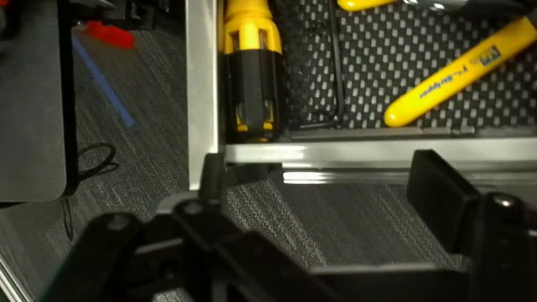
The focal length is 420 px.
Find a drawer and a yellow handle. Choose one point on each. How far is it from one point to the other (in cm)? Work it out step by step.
Drawer: at (387, 153), depth ≈ 20.9 cm
Yellow handle: at (463, 74), depth ≈ 22.4 cm
Difference in the image plane ≈ 6.2 cm
Depth difference = 22.4 - 20.9 = 1.5 cm
Distance = √(difference in the image plane² + depth difference²) = √(6.2² + 1.5²) = 6.4 cm
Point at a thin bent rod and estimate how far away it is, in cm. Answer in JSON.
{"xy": [337, 74], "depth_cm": 25.2}
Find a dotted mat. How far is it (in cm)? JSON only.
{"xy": [369, 74], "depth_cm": 24.8}
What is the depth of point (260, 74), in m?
0.228
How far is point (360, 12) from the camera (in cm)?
25.1
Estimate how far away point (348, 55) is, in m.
0.253
